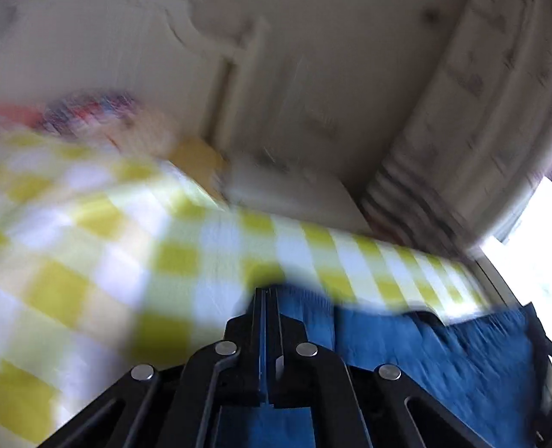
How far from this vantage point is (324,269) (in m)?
0.386

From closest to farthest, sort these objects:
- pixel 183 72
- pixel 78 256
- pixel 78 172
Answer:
pixel 78 256
pixel 78 172
pixel 183 72

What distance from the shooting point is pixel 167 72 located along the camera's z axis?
821 millimetres

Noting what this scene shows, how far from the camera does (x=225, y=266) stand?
1.065 feet

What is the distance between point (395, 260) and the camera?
0.478 m

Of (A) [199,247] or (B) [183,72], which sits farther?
(B) [183,72]

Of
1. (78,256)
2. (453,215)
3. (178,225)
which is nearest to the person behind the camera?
(78,256)

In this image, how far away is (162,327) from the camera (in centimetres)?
22.5

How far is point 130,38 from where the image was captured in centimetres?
70.4

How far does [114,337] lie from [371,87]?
1.181 metres

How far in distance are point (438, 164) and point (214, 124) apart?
2.890 feet

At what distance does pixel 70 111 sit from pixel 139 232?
62.6 centimetres

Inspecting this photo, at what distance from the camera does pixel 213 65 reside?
0.839 meters

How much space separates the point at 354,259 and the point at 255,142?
0.774 metres

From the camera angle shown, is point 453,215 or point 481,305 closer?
point 481,305

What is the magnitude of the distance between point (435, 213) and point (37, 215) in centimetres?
100.2

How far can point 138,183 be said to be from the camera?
315 millimetres

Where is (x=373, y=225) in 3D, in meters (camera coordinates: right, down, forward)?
(0.381, 0.003, 0.986)

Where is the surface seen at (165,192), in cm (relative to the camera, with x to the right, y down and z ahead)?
(-15.7, -4.6, 35.4)

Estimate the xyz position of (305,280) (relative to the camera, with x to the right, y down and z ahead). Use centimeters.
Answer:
(4.1, 7.7, 35.5)

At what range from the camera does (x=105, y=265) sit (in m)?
0.223

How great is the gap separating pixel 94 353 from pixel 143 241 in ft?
0.511

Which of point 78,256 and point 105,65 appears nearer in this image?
point 78,256
